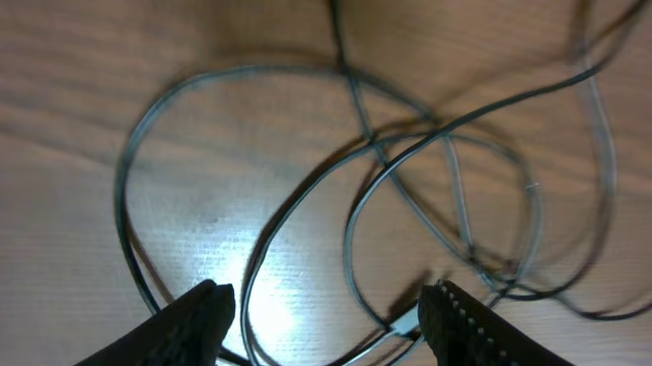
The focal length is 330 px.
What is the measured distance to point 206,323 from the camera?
85mm

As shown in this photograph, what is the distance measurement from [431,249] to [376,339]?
0.263 feet

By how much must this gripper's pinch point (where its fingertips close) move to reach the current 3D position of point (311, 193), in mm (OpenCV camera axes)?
(-10, -27, 108)

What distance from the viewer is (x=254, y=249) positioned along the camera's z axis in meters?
0.205

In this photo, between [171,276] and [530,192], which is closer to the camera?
[171,276]

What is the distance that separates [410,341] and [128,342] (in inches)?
9.49

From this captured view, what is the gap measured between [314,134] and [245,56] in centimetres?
5.6

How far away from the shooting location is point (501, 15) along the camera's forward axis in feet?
0.653

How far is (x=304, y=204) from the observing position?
20.4 centimetres

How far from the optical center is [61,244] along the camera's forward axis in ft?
0.584

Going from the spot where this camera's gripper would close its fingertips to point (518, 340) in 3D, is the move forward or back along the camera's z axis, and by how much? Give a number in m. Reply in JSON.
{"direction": "back", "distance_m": 0.034}

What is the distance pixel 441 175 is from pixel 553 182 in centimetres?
9.7

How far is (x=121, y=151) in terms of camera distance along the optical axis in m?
0.172

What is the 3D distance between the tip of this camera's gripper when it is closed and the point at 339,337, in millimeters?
166

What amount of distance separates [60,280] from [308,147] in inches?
6.21

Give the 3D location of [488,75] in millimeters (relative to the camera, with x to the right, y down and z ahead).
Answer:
(101, -68, 209)

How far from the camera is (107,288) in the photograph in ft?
0.626

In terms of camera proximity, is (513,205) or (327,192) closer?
(327,192)

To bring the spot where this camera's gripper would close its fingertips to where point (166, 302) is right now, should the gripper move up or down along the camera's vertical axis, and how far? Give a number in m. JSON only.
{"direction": "down", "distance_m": 0.039}

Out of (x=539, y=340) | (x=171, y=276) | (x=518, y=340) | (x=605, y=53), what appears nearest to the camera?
(x=518, y=340)

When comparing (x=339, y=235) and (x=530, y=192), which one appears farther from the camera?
(x=530, y=192)

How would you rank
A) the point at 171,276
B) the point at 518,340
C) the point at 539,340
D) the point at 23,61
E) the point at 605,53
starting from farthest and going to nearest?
1. the point at 539,340
2. the point at 605,53
3. the point at 171,276
4. the point at 23,61
5. the point at 518,340

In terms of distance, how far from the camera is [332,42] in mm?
180

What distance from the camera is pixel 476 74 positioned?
206 millimetres

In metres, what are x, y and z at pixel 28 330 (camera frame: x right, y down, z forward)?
(-0.172, 0.084, 0.188)

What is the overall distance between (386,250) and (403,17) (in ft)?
0.481

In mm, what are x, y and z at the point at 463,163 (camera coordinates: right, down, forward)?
(91, -14, 223)
